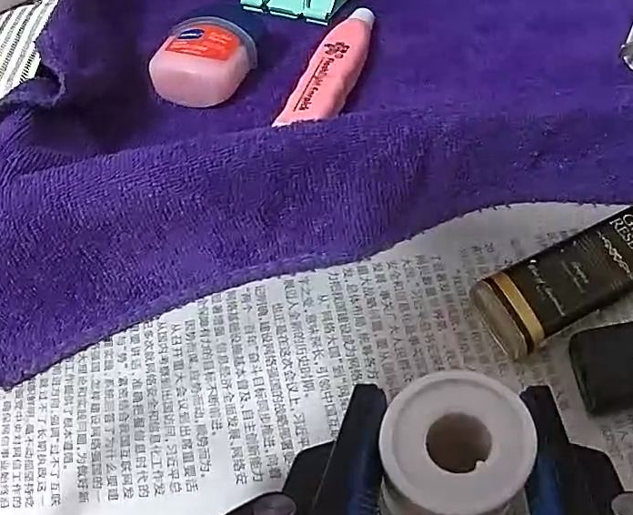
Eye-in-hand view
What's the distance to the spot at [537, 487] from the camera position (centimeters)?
9 cm.
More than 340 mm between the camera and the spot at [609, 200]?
No.
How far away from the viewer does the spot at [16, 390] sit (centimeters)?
13 cm.
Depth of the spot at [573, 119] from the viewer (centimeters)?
13 cm.
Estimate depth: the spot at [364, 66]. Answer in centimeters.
19 cm.
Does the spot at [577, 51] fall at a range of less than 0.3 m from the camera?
Yes.
